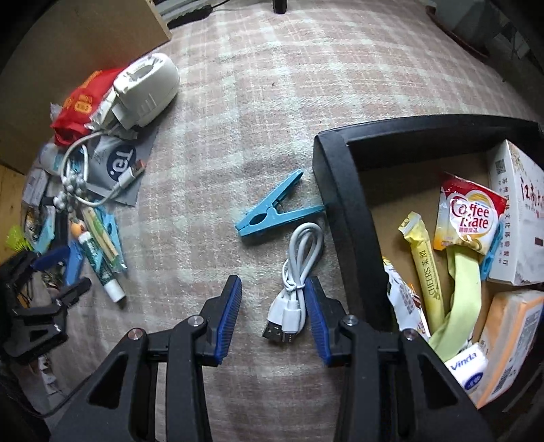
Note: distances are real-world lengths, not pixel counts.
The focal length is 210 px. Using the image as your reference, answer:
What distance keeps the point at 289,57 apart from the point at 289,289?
7.51 inches

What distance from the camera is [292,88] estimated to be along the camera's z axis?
143 millimetres

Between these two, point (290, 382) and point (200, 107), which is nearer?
point (290, 382)

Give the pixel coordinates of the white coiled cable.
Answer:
(299, 272)

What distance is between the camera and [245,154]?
0.460ft

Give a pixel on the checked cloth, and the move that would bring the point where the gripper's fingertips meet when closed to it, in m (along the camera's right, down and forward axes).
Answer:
[258, 102], offset (-0.011, -0.134, 0.014)

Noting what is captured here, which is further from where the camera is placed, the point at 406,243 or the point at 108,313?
the point at 108,313

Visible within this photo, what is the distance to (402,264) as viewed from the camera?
0.402ft

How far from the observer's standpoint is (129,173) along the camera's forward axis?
15.2 centimetres

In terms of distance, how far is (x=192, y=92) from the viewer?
15.3 centimetres

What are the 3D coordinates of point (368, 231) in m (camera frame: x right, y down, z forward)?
(0.043, 0.002, 0.086)

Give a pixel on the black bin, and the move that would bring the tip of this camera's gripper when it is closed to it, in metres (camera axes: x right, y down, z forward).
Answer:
(343,218), offset (0.031, -0.040, -0.040)

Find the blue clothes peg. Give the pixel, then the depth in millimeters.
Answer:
[272,211], 130 millimeters

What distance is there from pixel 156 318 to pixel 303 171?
0.521 feet

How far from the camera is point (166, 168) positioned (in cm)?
15.0

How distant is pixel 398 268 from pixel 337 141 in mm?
94

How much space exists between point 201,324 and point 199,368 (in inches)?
0.75

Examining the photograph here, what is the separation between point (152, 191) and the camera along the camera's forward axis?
0.491 ft

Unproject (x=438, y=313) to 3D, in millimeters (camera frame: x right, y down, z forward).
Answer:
(118, 61, 103)

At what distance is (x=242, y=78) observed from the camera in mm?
146
